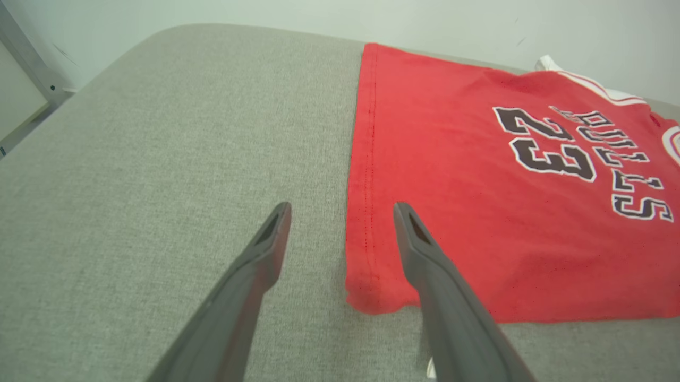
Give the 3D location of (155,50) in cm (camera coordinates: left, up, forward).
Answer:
(22.5, 16.5, 31.1)

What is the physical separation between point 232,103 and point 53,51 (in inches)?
27.95

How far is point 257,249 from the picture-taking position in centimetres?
8.0

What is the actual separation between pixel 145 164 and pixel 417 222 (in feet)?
0.644

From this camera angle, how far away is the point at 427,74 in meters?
0.297

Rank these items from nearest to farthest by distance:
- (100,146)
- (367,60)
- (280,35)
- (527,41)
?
(100,146), (367,60), (280,35), (527,41)

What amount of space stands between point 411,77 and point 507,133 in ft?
0.375

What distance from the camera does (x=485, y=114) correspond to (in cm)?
25.6

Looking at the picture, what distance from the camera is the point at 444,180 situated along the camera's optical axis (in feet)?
0.644

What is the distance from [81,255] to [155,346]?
0.074 meters

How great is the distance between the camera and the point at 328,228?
0.172 metres

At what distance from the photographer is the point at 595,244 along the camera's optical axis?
7.28 inches

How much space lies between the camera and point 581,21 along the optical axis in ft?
1.608

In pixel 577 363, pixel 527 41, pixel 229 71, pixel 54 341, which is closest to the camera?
pixel 54 341

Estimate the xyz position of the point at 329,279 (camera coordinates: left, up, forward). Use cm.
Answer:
(0.5, -5.8, 15.6)

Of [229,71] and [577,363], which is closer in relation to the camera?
[577,363]

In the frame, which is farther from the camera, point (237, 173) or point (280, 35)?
point (280, 35)

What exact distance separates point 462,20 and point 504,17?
8.2cm

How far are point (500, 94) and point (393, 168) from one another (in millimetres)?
186

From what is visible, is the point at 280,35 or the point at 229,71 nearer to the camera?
the point at 229,71

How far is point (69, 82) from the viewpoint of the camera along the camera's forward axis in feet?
2.062

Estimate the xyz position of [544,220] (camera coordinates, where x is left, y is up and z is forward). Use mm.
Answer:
(-152, -27, 187)

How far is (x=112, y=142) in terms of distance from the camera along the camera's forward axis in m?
0.199
